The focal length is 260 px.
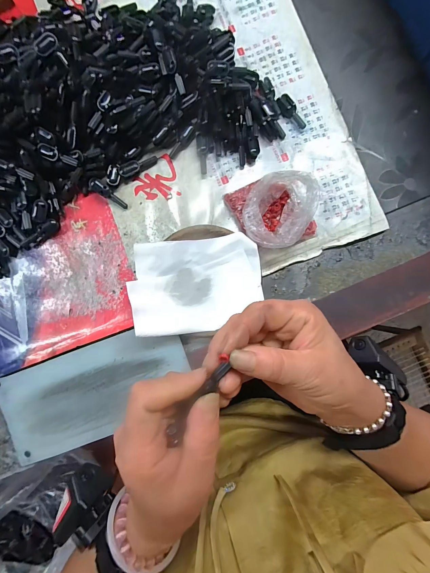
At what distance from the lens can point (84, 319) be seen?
0.916 ft

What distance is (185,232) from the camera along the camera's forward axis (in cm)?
26.7

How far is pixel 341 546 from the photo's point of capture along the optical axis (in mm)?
195

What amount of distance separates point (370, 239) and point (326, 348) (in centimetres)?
16.6

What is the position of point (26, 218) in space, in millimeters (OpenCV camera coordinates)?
(-196, -71, 269)

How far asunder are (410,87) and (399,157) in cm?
7.9

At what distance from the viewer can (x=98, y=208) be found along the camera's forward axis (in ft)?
0.939

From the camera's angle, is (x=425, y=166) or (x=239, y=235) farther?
(x=425, y=166)

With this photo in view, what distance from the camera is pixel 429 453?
0.792 ft

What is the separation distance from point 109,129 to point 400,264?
335 mm

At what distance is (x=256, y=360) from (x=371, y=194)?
0.236m

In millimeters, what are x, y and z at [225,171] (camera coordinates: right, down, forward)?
(11, -128, 288)

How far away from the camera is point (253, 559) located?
21.0cm

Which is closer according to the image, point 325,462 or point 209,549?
point 209,549

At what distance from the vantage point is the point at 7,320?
0.921 ft

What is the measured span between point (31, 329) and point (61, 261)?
80mm

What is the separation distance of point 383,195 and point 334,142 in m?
0.079

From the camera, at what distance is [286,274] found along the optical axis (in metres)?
0.281

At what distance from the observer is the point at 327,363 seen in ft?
0.575

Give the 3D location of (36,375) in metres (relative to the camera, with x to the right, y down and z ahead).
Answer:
(-0.186, 0.092, 0.269)
